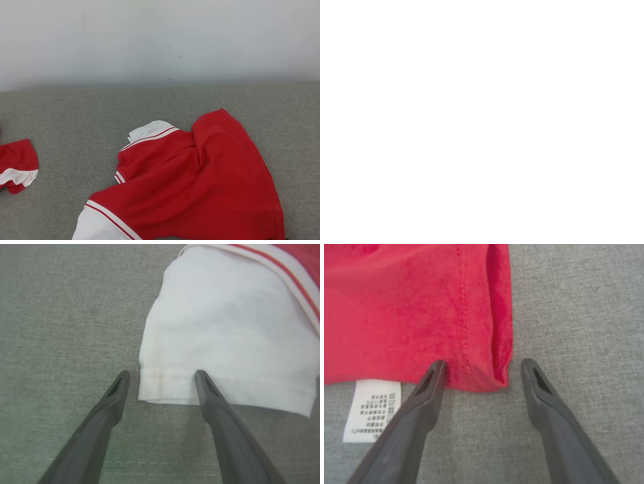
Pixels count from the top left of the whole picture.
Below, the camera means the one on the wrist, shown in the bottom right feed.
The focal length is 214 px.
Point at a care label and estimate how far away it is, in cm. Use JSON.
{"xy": [372, 409], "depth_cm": 11.1}
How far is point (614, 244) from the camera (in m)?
0.113
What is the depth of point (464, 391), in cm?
10.6
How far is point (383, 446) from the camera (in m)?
0.067
